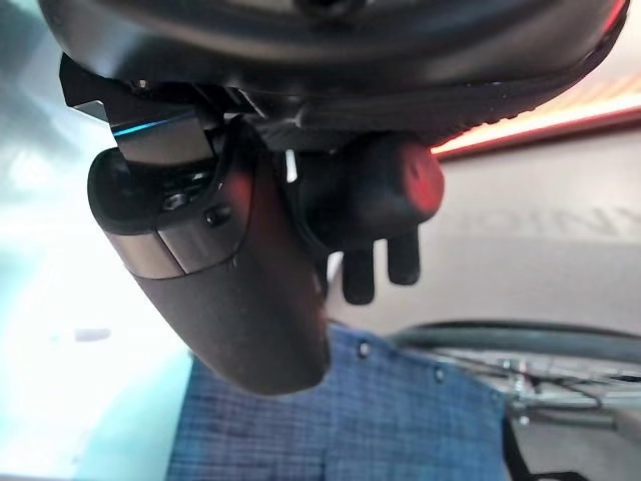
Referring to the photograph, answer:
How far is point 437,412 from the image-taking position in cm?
33.2

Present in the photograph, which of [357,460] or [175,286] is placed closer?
[175,286]

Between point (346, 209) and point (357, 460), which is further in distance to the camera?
point (357, 460)

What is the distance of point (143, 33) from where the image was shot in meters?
0.040

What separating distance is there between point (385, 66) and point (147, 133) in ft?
0.144

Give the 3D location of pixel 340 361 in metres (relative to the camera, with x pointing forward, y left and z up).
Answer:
(0.276, -0.019, -0.102)

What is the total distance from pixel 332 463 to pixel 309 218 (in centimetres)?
23.2

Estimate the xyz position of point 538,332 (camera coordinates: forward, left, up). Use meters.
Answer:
(0.336, -0.244, -0.091)

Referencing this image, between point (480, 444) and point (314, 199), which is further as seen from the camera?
point (480, 444)

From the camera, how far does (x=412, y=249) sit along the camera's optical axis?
154 millimetres

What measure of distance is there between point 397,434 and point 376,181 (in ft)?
0.975

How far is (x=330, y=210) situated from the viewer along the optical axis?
8.1cm

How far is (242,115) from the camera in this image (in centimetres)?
6.4

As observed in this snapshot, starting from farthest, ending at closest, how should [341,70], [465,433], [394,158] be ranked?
[465,433]
[394,158]
[341,70]

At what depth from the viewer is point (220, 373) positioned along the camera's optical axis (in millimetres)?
87

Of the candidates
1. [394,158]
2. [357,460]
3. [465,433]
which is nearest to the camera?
[394,158]

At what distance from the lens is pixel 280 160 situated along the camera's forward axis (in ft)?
0.348

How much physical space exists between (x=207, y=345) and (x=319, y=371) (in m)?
0.040

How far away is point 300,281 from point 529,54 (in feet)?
0.207

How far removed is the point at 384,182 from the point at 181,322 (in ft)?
0.191

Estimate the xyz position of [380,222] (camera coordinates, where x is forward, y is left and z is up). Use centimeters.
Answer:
(7.5, -1.5, 0.7)

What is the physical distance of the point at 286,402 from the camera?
0.228m

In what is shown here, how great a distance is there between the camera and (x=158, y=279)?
6.2cm
